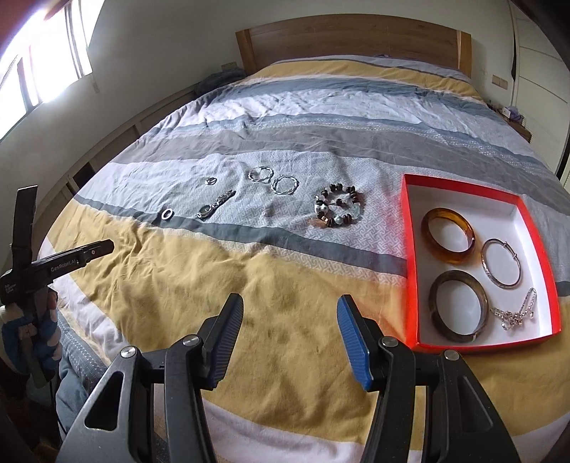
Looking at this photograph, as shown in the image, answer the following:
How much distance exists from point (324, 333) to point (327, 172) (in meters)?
0.236

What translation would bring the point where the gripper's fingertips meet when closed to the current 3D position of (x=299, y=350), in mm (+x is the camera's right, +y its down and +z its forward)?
(7, 53, 38)

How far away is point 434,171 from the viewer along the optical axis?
287 millimetres

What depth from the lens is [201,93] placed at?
1477 millimetres

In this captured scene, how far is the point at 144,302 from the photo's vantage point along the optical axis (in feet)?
0.718

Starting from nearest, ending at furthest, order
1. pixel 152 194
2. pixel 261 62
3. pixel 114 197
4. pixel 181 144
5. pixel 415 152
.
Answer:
pixel 415 152, pixel 152 194, pixel 114 197, pixel 181 144, pixel 261 62

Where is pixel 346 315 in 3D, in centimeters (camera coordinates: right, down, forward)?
(2.6, 3.4, 9.7)

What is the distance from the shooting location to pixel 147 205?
14.12 inches

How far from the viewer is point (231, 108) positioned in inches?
28.89

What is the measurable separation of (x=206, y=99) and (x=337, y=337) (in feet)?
4.238

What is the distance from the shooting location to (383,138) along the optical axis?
38.2 centimetres

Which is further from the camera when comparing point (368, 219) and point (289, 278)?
point (368, 219)

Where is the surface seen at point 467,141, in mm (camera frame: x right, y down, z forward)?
(427, -243, 358)

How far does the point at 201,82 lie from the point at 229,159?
1800mm

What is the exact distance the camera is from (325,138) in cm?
39.5

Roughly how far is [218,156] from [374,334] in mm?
433

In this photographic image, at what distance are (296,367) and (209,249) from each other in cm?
17.2

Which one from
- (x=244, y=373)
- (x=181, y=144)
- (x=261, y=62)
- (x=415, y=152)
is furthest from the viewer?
(x=261, y=62)

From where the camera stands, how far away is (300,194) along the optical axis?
29.9 centimetres

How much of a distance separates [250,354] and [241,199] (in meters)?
0.215

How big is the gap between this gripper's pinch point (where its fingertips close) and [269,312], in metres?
0.072

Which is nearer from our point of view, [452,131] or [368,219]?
[368,219]

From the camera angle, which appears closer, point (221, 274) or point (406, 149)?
point (221, 274)

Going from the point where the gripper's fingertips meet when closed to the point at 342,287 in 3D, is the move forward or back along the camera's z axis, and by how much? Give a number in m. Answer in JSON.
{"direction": "forward", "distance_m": 0.072}

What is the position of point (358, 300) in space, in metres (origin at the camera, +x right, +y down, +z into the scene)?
(0.063, 0.054, 0.191)

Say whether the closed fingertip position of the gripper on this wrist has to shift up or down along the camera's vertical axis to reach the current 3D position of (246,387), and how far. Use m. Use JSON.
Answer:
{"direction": "down", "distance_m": 0.083}

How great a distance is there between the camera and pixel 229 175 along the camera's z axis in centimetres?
35.7
